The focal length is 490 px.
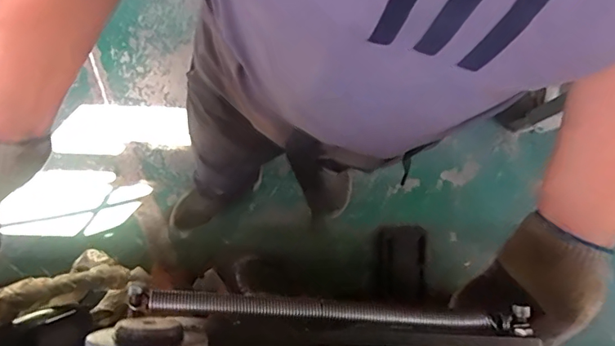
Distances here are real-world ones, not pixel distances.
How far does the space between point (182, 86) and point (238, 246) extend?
53.9 cm

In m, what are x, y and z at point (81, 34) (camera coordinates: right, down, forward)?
(-0.191, -0.117, 0.404)

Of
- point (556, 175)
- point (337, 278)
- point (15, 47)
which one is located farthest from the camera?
point (337, 278)

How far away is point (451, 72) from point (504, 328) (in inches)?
7.96

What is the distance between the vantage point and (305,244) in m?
1.401

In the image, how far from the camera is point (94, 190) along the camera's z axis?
1.448 m

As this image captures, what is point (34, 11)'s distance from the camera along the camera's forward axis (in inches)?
14.74

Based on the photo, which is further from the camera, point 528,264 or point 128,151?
point 128,151

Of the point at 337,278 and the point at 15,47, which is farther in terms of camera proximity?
the point at 337,278

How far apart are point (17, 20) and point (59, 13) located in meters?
0.031

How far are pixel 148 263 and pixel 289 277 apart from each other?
0.438 metres

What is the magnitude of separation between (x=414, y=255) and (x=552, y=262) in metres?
0.942

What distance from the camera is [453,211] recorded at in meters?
1.437

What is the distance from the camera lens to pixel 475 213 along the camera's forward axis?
56.05 inches

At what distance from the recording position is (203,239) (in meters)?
1.468

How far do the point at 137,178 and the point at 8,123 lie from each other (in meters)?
1.113

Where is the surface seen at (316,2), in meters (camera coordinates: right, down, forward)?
(0.005, -0.093, 0.265)

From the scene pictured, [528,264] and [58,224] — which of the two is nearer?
[528,264]

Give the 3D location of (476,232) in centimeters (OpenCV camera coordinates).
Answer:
(48.3, 17.0, 141.0)

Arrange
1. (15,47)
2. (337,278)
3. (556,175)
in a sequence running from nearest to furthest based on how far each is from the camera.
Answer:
(15,47) < (556,175) < (337,278)

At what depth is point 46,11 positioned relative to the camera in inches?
14.92

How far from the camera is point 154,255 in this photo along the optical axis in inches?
56.37

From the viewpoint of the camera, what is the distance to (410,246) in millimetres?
1405
